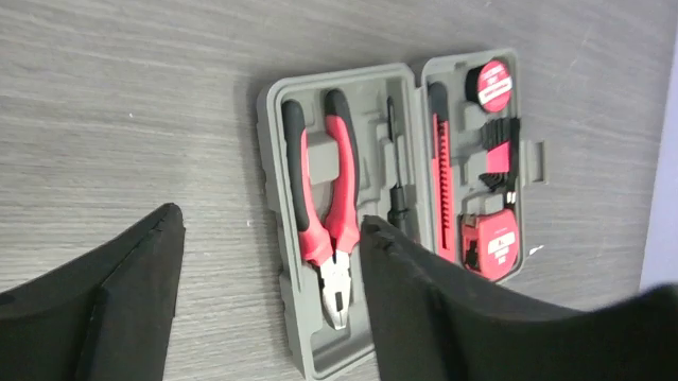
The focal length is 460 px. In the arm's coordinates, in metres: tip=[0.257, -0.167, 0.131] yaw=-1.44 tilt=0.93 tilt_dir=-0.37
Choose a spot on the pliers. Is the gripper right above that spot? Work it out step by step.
Pliers: pixel (328, 239)
Spot straight below the gripper: (151, 184)
Offset right in the picture ≈ 0.105 m
Offset up in the picture ≈ -0.040 m
Picture right, in the arm's axes = (cos(yaw), sin(yaw)) = (cos(-1.44), sin(-1.44)) = (0.130, -0.991)
Picture up, in the arm's axes = (-sin(yaw), cos(yaw)) = (0.991, 0.130)
Move = offset right × picture right + offset up × picture up = 0.105 × (0.130, -0.991) + (-0.040) × (0.991, 0.130) = (-0.026, -0.109) m
New position = tip + move = (0.257, -0.167) + (-0.026, -0.109) = (0.231, -0.276) m
Length of the move = √((-0.026)² + (-0.109)²) = 0.112 m
Lined up (within 0.02 m)? 0.112 ≥ 0.02, so no
